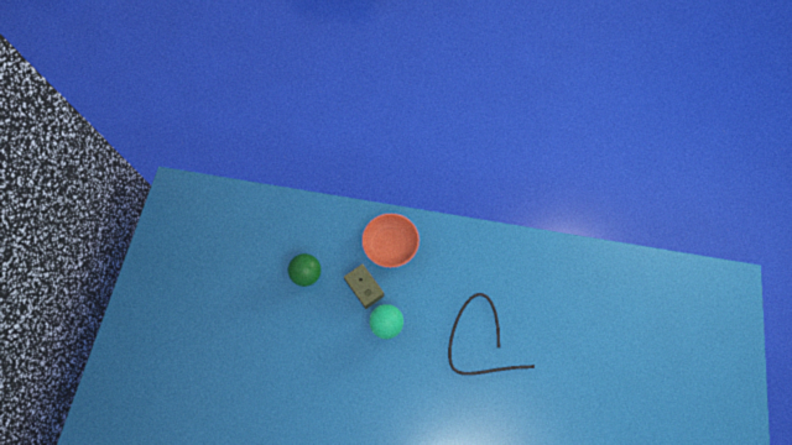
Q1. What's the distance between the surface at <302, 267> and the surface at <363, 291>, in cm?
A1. approx. 10.9cm

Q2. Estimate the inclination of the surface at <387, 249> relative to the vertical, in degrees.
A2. approx. 90 deg

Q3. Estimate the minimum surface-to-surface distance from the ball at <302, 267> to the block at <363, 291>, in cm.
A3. approx. 4.0cm

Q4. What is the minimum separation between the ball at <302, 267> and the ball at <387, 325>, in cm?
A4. approx. 11.0cm

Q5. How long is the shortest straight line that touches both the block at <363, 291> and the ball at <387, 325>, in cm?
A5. approx. 1.4cm

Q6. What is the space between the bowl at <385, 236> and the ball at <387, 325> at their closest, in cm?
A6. approx. 6.7cm

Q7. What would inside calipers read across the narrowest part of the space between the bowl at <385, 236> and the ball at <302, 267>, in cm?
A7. approx. 7.9cm

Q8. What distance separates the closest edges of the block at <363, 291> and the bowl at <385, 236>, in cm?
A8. approx. 1.6cm

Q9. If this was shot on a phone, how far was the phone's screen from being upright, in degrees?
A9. approx. 69 deg

